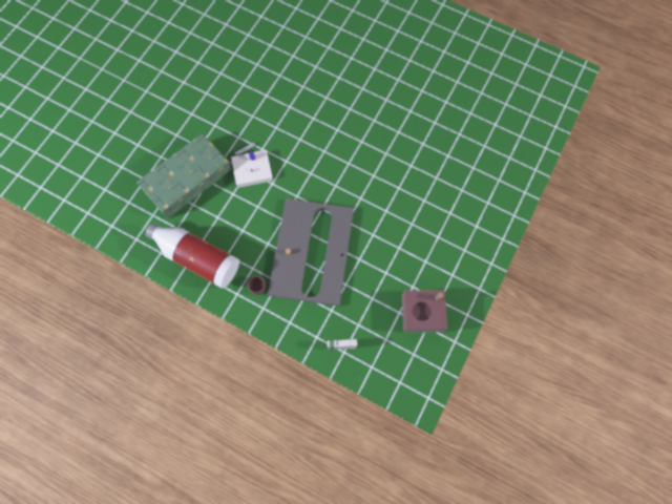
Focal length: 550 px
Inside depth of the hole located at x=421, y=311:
0.014m
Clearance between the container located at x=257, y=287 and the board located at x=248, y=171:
0.203m
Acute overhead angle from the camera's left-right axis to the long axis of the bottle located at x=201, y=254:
29 degrees
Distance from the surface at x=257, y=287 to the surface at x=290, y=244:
0.108m
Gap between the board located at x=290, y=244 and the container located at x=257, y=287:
0.007m
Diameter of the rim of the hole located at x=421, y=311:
0.037m
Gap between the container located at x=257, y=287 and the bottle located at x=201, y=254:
0.035m
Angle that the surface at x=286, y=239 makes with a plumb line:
90 degrees
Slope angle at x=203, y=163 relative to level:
0 degrees
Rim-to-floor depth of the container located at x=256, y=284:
0.015m
